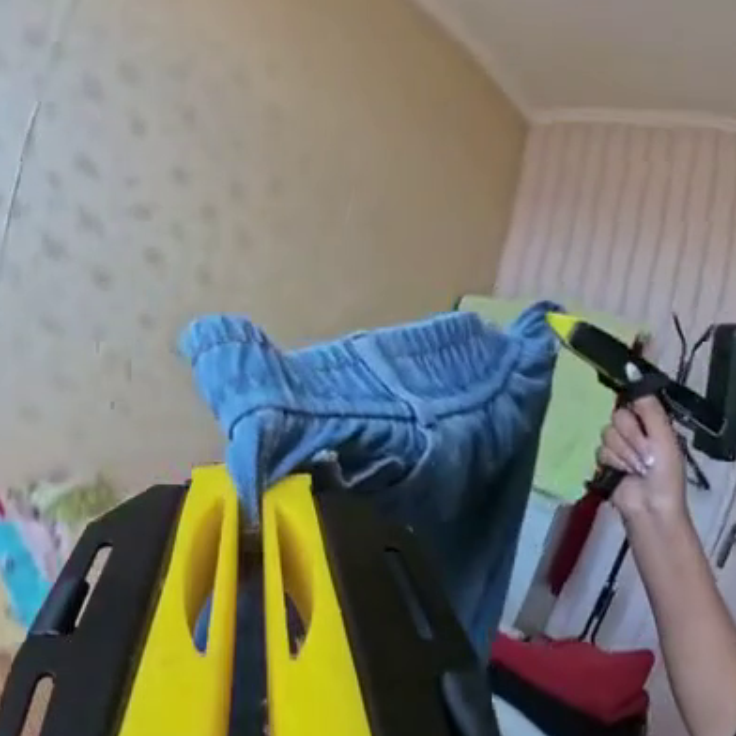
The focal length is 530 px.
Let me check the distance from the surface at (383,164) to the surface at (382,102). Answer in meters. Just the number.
0.29
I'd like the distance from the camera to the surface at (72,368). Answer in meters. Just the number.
1.55
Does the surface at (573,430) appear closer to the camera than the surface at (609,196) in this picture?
yes
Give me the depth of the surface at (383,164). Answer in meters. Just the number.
2.45
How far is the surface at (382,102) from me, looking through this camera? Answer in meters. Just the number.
2.36
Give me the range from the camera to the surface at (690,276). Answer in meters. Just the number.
2.72
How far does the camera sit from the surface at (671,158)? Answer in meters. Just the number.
2.90
